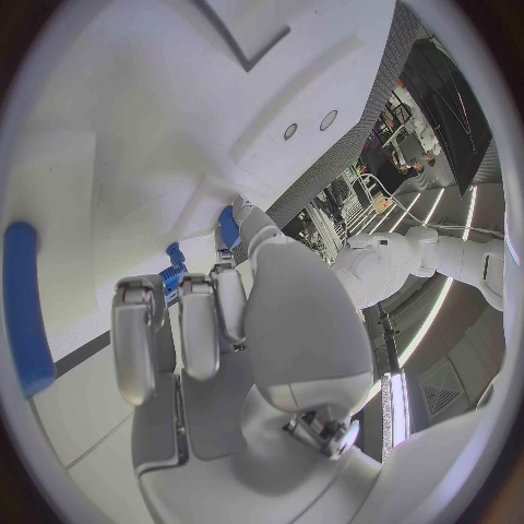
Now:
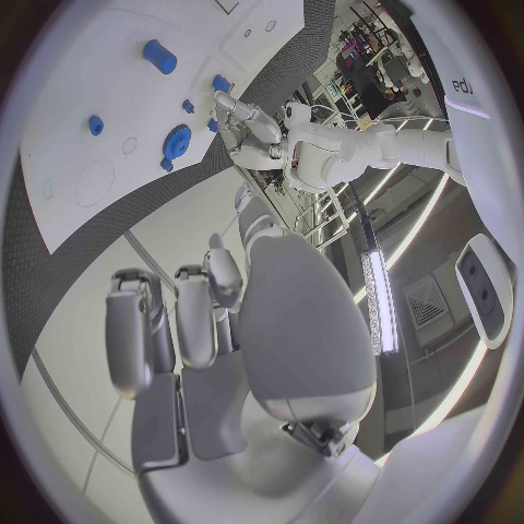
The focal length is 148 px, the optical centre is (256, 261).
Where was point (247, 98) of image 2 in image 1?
[272, 210]
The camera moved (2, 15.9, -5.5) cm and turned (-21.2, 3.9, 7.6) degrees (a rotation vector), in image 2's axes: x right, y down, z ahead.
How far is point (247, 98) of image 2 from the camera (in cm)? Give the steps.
In image 1: (272, 210)
Lens distortion: too large to triangulate
Estimated depth ≈ 30.4 cm
